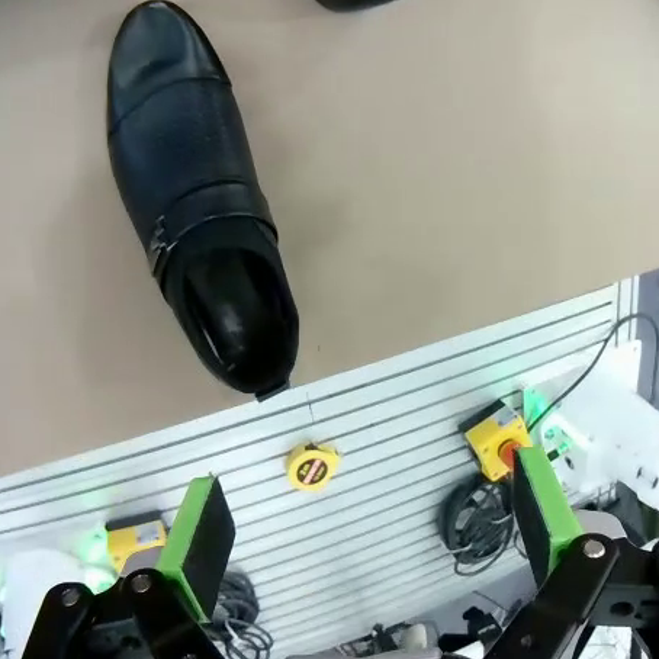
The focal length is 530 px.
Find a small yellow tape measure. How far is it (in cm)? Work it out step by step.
Location: (311, 465)
Edge pixels: (286, 467), (336, 467)
Span in pixels = 336 - 286 = 50 px
Actual span ~ 6.2 cm
Distance from the camera = focal length * actual span / span in pixels = 530 * 6.2 / 50 = 65.7 cm
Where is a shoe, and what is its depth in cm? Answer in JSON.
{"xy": [195, 203], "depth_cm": 28.5}
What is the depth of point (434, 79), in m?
0.389
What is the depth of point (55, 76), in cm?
29.1
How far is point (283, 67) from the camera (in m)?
0.347
